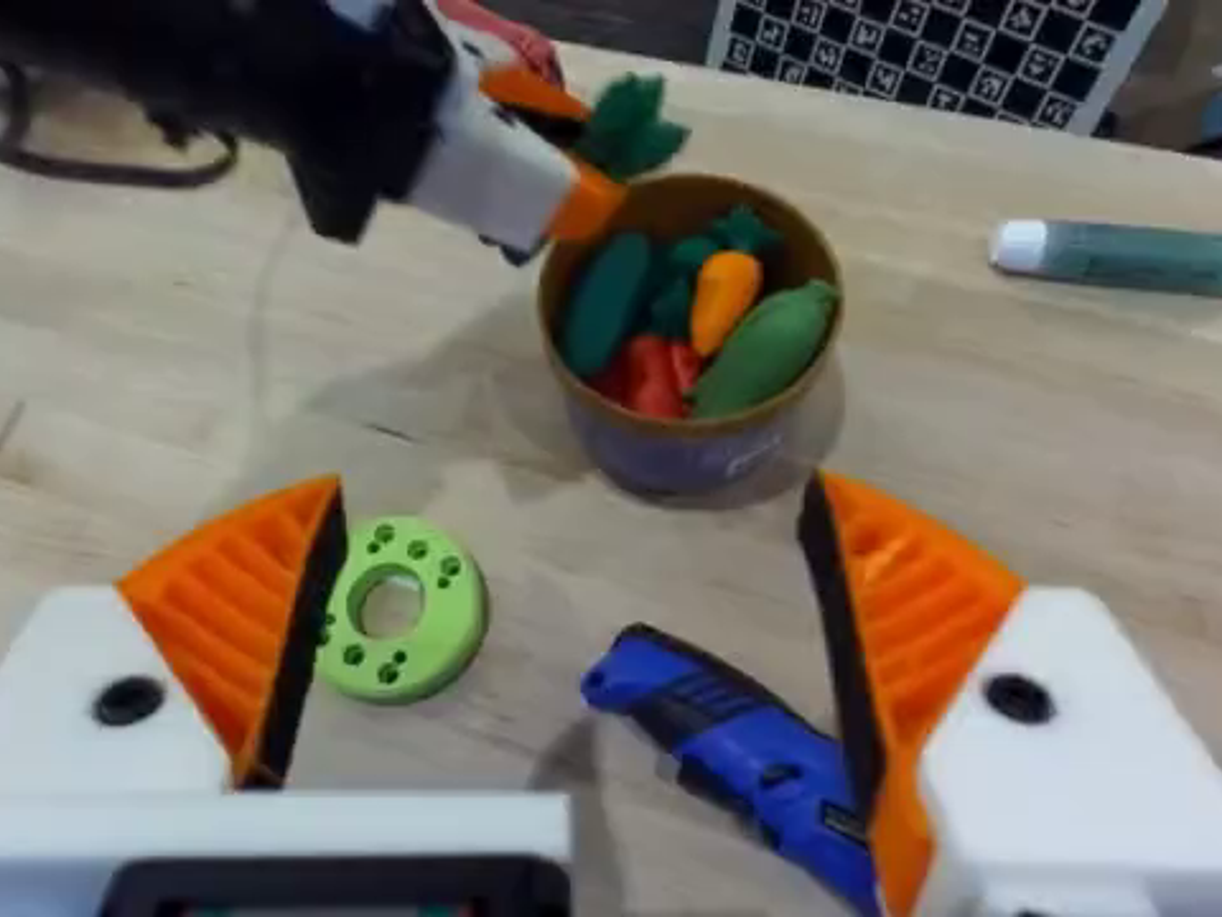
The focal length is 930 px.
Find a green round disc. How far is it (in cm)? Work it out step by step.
Location: (383, 671)
Edges: (381, 702), (433, 528)
Size in the image = √((433 - 381)² + (702 - 528)²) = 182 px
Physical size ≈ 8.5 cm
Distance = focal length · physical size / size in the image = 930 · 8.5 / 182 = 43.4 cm
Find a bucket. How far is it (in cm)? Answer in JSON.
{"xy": [660, 457], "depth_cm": 42.1}
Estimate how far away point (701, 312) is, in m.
0.43
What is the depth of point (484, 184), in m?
0.31
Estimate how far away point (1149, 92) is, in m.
1.57
